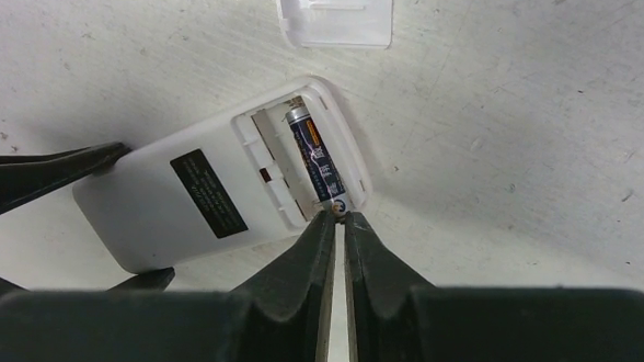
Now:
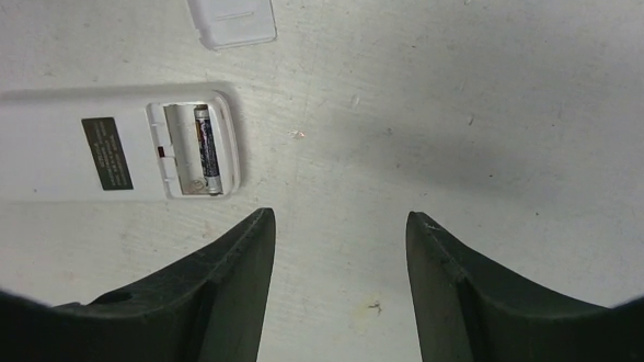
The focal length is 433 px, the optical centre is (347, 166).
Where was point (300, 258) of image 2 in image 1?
hidden
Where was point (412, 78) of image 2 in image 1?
[564, 131]
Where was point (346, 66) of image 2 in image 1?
[478, 99]
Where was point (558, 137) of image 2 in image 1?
out of view
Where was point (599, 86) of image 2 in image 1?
out of view
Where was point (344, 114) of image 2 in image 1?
[458, 156]
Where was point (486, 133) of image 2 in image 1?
[642, 215]
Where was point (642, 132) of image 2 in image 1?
out of view
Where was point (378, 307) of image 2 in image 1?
hidden
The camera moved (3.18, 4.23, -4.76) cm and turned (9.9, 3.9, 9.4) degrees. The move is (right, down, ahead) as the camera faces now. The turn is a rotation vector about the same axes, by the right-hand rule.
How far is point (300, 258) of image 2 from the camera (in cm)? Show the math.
Same point in image 1: hidden, so can't triangulate
Depth by eye ~ 23.6 cm
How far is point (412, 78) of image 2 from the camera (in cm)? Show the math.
Same point in image 1: (564, 131)
Lens distortion: small
With the camera's turn undone = (564, 131) rotated by (-9.9, -3.9, -9.4) degrees = (525, 174)
Shift in x = 525 - 412 = 113 px
Pixels from centre = 525 - 347 = 178 px
Depth = (focal length * move right - pixels from centre * move ahead) / shift = (433 * 3.18 - 178 * (-4.76)) / 113 = (1376.94 - (-847.28)) / 113 = 2224.22 / 113 = 19.7 cm
